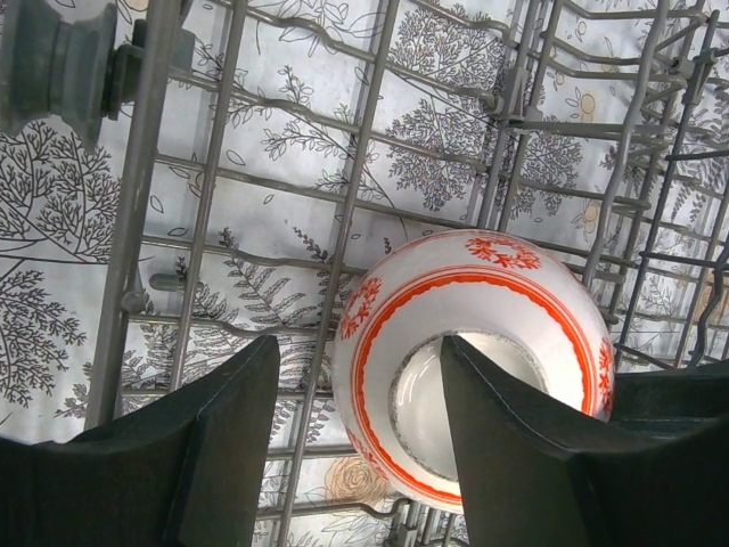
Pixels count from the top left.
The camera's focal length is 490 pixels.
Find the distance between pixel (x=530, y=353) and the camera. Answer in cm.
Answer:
It's about 14.9 cm away.
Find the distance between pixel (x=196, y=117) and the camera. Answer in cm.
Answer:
It's about 17.7 cm away.
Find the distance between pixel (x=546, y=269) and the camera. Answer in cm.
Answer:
It's about 17.4 cm away.
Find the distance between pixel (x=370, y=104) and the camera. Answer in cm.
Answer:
It's about 20.1 cm away.
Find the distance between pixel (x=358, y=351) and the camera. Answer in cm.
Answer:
It's about 17.9 cm away.
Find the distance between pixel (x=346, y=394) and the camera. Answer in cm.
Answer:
It's about 18.4 cm away.
